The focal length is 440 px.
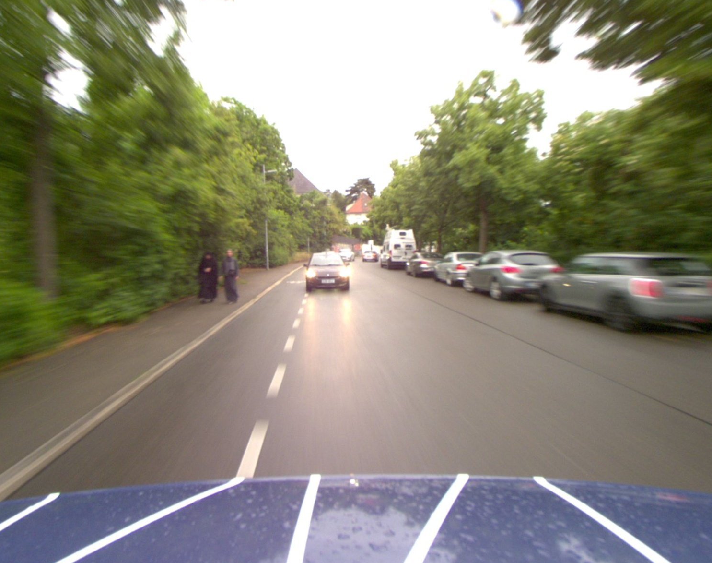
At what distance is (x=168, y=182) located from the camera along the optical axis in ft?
34.6

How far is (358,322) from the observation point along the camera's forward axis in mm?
9990

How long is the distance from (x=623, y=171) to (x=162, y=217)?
16988mm

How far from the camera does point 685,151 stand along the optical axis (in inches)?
371

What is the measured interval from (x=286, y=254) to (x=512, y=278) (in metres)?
31.1

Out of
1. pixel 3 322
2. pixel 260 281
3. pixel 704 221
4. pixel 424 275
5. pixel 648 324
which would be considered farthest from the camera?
pixel 424 275

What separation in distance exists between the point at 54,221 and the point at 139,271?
201 centimetres

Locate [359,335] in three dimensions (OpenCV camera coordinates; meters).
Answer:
(0.01, 1.02, 8.54)

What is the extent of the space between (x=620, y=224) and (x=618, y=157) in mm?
2710

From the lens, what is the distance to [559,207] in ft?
65.2

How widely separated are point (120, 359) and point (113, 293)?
2.55 meters

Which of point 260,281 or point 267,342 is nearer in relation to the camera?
point 267,342

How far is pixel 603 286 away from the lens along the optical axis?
8.67m

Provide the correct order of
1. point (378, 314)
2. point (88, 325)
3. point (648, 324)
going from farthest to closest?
point (378, 314) > point (648, 324) > point (88, 325)

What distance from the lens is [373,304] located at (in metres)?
12.9

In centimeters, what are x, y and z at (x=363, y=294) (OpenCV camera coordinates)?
(18, 43, 1561)

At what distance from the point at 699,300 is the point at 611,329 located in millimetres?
1580

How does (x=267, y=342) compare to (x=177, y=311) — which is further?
(x=177, y=311)

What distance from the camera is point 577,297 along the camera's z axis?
946 centimetres

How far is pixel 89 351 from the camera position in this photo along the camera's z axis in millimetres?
6794

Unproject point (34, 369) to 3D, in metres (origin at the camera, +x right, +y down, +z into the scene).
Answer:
(-4.45, 1.21, 5.69)

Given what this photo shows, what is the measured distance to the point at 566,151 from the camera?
18.6 m

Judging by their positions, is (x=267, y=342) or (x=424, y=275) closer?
(x=267, y=342)
